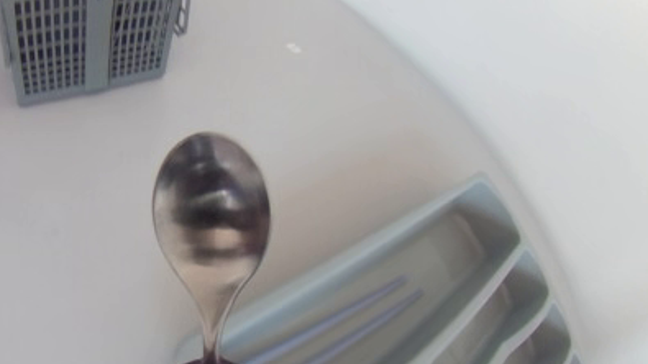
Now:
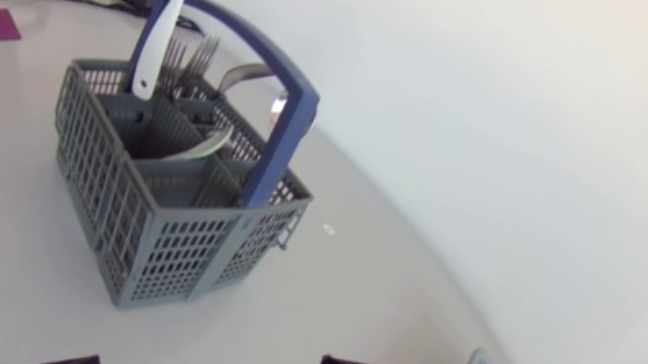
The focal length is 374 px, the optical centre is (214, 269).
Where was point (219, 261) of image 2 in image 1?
[94, 42]
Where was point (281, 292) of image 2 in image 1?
[208, 90]
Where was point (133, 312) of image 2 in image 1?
[35, 109]
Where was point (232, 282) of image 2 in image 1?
[145, 78]
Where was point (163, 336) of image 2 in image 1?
[57, 124]
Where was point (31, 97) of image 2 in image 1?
out of view
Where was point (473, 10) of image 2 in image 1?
out of view
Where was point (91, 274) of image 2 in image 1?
[7, 88]
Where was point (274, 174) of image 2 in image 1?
out of view
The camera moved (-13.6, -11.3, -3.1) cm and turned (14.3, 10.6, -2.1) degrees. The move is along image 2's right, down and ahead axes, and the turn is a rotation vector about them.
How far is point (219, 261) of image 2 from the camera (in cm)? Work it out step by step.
Match in image 1: (94, 42)
Lens distortion: too large to triangulate
Depth ≈ 28.5 cm
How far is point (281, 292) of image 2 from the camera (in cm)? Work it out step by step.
Match in image 1: (208, 90)
Lens distortion: too large to triangulate
Depth ≈ 39.0 cm
